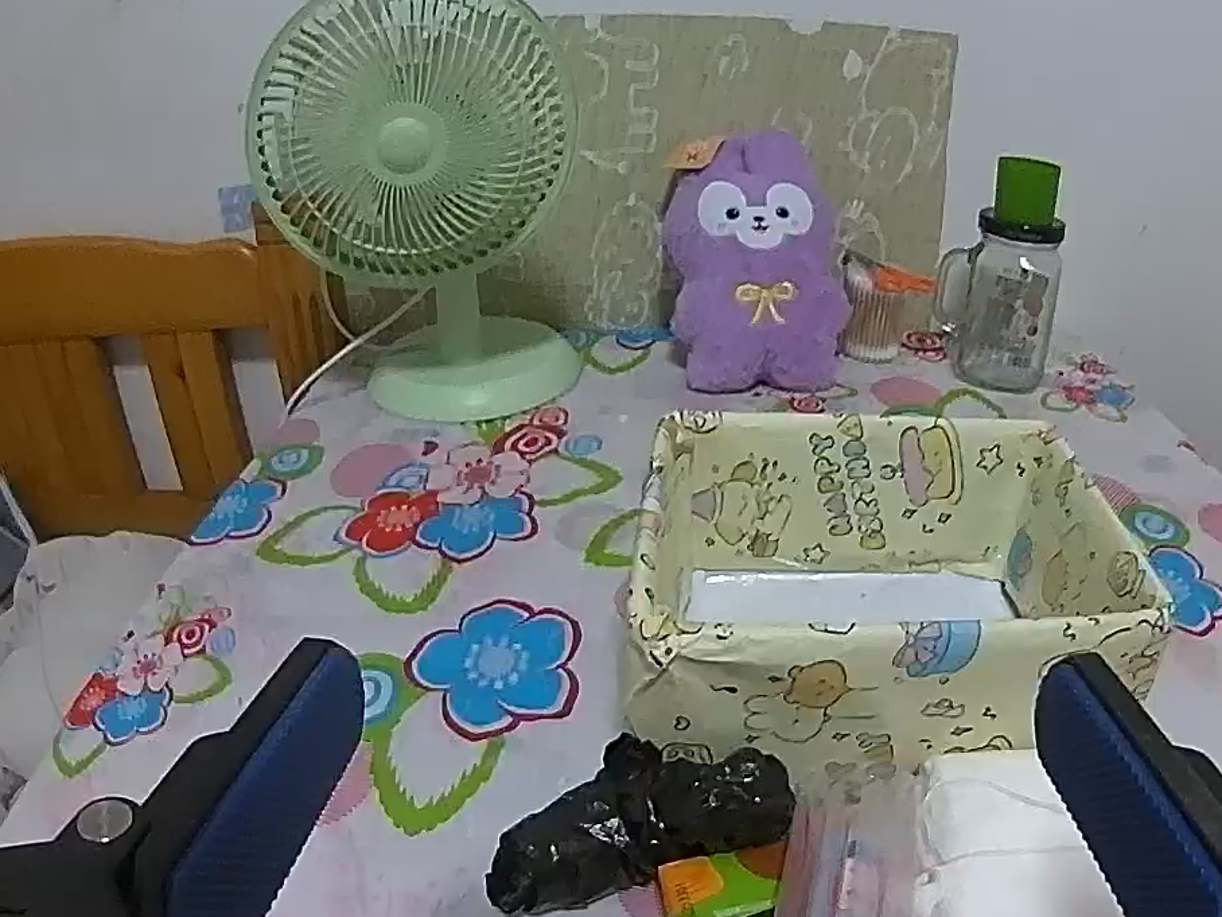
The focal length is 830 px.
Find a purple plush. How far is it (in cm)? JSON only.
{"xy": [750, 226], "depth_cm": 63.9}
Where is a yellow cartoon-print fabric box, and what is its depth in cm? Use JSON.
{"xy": [742, 489], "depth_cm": 40.2}
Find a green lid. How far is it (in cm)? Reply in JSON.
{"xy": [1026, 190], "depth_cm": 59.5}
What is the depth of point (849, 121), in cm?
70.1
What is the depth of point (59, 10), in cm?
58.2
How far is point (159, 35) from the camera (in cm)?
61.2
